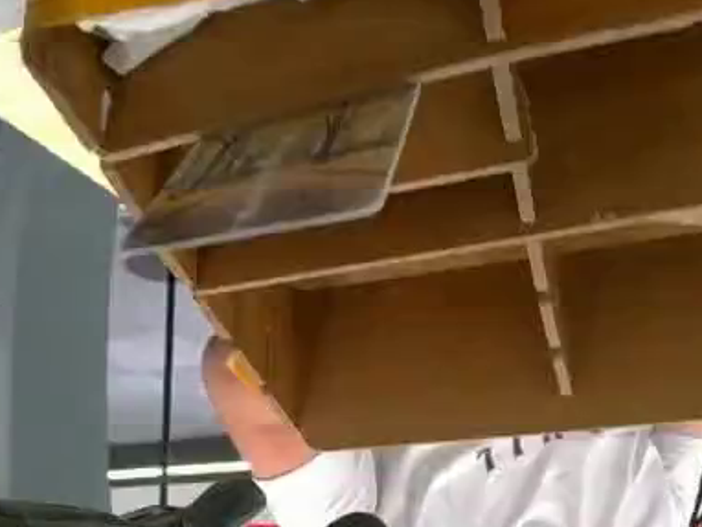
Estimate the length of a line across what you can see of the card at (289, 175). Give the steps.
Real size: about 5.6 cm
Opposite edges: (140, 214), (404, 146)
Size in pixels = sqrt((404 - 140)^2 + (214 - 146)^2) = 273 px
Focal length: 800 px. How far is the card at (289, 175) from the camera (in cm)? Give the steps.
Distance from the camera = focal length * real size / size in pixels = 800 * 5.6 / 273 = 16.4 cm
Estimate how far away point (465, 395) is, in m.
0.275
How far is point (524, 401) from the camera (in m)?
0.267
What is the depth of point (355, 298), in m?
0.298
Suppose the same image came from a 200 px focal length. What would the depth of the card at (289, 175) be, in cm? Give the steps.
Distance from the camera = focal length * real size / size in pixels = 200 * 5.6 / 273 = 4.1 cm
